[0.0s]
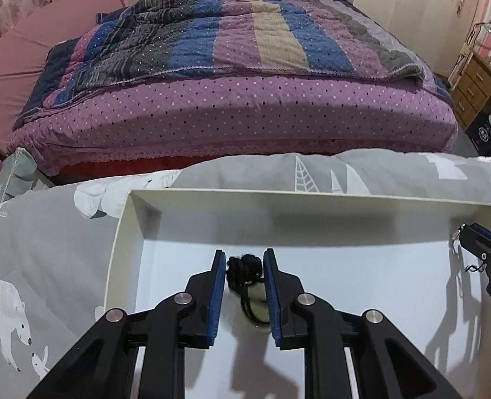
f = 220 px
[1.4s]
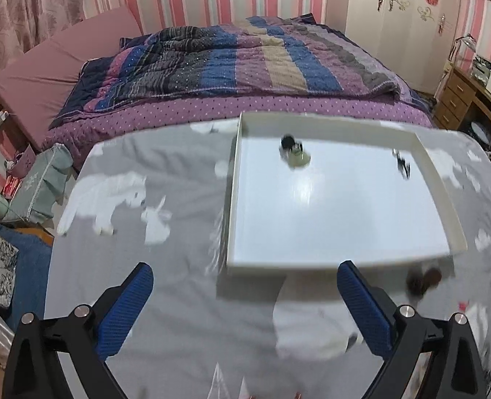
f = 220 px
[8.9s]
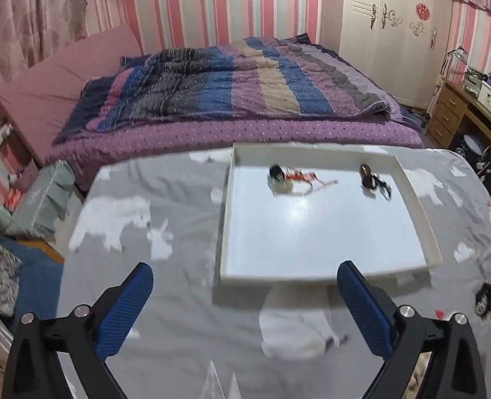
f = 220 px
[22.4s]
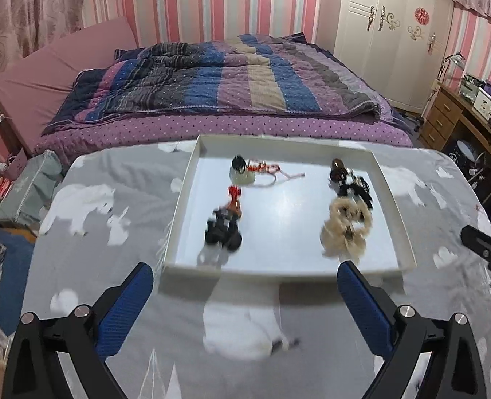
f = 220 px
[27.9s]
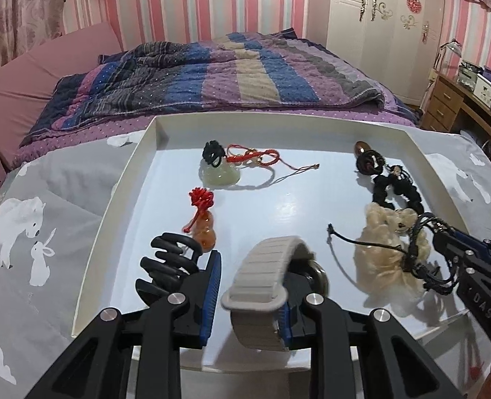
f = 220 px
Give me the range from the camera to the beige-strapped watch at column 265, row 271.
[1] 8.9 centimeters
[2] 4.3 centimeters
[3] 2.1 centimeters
1

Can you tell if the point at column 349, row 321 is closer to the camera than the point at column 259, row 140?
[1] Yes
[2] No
1

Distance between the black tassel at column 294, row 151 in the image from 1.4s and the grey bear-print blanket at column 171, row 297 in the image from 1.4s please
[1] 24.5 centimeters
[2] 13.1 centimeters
1

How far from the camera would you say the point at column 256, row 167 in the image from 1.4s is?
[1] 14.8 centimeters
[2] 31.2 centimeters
2

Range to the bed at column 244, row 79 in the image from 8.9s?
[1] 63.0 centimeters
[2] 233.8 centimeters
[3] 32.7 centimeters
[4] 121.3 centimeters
4

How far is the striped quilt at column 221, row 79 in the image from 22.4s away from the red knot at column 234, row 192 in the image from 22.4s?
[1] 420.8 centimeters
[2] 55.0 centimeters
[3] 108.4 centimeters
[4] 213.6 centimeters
3

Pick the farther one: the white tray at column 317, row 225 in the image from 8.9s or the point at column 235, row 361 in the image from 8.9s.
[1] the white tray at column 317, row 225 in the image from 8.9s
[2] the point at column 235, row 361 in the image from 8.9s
1

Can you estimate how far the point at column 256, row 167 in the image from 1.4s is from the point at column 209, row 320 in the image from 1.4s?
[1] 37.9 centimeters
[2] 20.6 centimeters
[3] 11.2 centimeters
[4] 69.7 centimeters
2

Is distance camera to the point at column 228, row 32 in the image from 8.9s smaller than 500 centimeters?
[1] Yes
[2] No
1

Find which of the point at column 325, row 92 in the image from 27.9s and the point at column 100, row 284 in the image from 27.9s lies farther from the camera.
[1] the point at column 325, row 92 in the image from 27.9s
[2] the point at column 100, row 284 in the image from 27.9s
1

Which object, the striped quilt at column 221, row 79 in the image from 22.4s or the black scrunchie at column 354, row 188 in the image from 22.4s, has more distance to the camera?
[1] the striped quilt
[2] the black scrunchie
1

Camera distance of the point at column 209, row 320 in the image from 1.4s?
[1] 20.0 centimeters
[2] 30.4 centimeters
1

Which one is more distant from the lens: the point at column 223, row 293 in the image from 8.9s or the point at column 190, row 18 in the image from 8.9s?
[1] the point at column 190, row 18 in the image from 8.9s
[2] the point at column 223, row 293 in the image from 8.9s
1

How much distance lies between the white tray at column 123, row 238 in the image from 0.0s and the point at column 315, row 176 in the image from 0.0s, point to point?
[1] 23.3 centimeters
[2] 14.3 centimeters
2

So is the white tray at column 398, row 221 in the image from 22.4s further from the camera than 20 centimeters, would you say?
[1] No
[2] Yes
2

